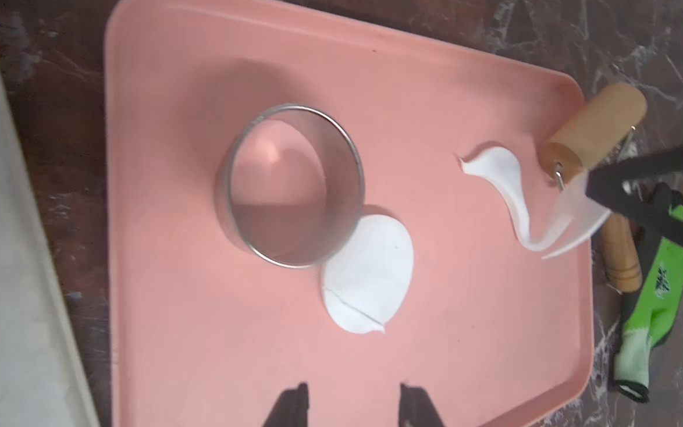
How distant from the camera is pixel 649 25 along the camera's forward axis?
457mm

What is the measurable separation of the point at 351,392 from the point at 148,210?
15.0 cm

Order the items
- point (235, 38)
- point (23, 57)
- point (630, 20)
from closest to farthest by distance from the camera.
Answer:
point (23, 57) → point (235, 38) → point (630, 20)

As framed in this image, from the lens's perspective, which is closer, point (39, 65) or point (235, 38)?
point (39, 65)

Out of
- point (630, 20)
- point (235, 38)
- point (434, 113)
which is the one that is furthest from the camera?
point (630, 20)

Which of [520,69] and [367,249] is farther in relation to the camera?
[520,69]

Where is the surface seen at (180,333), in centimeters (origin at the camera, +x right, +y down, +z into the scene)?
(-7.5, 5.2, 18.9)

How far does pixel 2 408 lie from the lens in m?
0.157

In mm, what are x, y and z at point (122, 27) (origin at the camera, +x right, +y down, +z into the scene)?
(-93, -75, 165)

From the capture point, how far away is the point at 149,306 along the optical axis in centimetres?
18.1

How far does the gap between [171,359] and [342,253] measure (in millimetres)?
97

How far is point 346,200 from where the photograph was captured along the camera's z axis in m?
0.209

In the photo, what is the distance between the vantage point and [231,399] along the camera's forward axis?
0.664ft

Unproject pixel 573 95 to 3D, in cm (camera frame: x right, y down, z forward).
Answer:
(21.6, -10.3, 35.1)

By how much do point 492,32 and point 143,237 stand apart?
0.287 m

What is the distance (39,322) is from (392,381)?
0.189m

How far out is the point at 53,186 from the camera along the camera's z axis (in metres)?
0.164

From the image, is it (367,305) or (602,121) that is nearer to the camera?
(367,305)

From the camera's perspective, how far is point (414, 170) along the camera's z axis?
0.261 m

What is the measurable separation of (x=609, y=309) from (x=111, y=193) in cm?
46.3

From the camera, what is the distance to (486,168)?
0.297 m

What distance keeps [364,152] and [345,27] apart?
0.227ft

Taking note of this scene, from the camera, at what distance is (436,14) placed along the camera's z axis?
0.899ft
